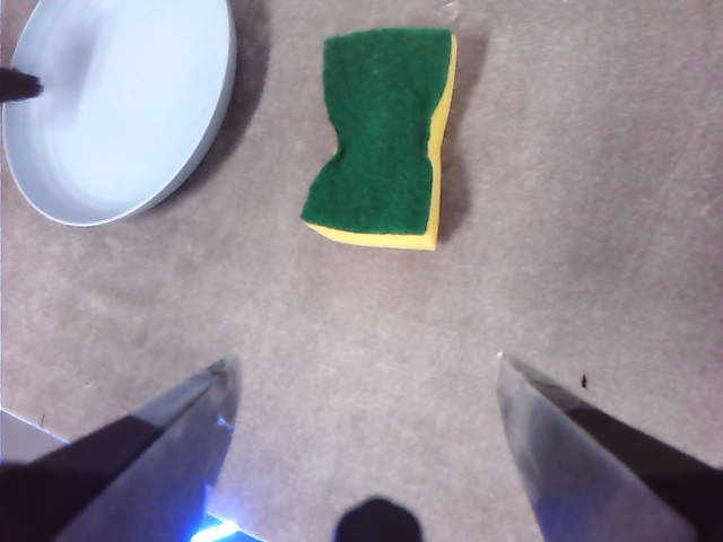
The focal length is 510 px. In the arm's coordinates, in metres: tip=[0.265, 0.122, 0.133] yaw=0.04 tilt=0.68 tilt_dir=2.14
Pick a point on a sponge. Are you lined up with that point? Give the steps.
Sponge: at (385, 137)
Where the gripper would land if lowered vertically: (464, 372)
Gap right in the image ≈ -0.026 m
Gap up in the image ≈ 0.107 m
Image right, in the arm's axes = (cos(yaw), sin(yaw)) = (cos(0.04), sin(0.04)) = (0.999, 0.040)
Image up, in the arm's axes = (-sin(yaw), cos(yaw)) = (-0.040, 0.999)
Move = gap right * image right + gap up * image up = -0.026 * (0.999, 0.040) + 0.107 * (-0.040, 0.999) = (-0.030, 0.106) m
New position = tip + move = (0.265, 0.122) + (-0.030, 0.106) = (0.235, 0.228) m
Distance to move = sqrt((-0.030)^2 + 0.106^2) = 0.110 m
Lined up (within 0.02 m)? 0.110 >= 0.02, so no
